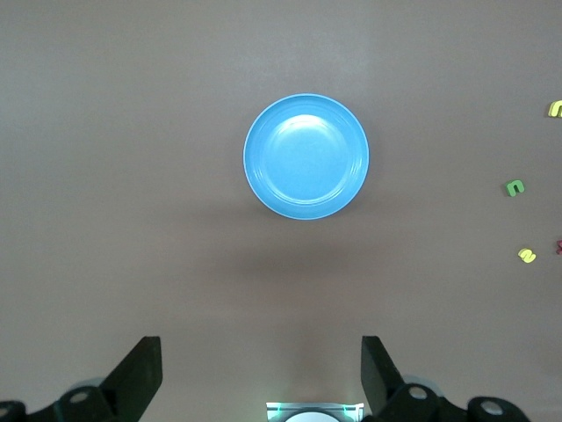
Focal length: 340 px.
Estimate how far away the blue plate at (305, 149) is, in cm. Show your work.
Actual span ~ 19.7 cm
Edges: (261, 201), (351, 111)
Apparent span = sqrt((351 - 261)**2 + (201 - 111)**2) = 127 px
Depth = focal length * actual span / apparent span = 340 * 19.7 / 127 = 52.7 cm
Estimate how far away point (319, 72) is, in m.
0.528
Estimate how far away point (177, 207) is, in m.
0.590
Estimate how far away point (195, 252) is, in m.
0.609
